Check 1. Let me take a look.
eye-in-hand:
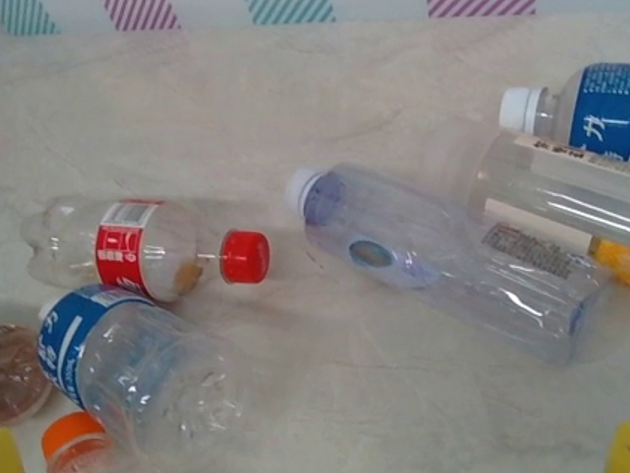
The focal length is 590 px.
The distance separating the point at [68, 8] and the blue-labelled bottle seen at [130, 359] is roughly 52.6 centimeters.
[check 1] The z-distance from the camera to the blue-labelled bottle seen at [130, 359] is 26.6 centimeters.
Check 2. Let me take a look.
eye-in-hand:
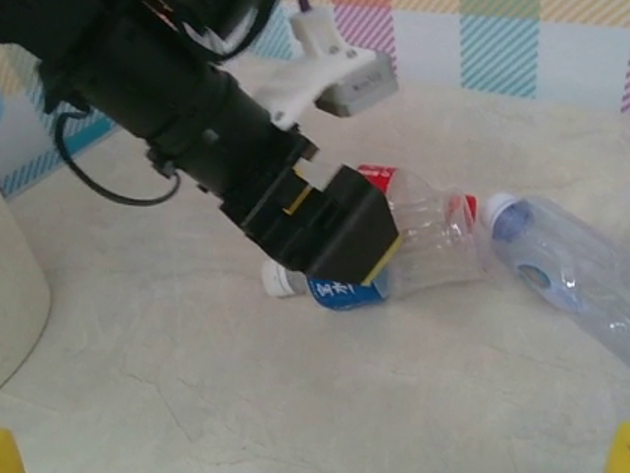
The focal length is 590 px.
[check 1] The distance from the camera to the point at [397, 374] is 30.5 centimeters.
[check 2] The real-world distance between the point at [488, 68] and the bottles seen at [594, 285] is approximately 35.9 centimeters.
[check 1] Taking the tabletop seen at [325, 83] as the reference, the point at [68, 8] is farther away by 16.9 centimeters.
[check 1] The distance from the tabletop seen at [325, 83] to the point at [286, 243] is 16.3 centimeters.
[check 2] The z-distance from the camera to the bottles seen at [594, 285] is 36.5 centimeters.
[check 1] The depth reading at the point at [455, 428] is 28.1 centimeters.
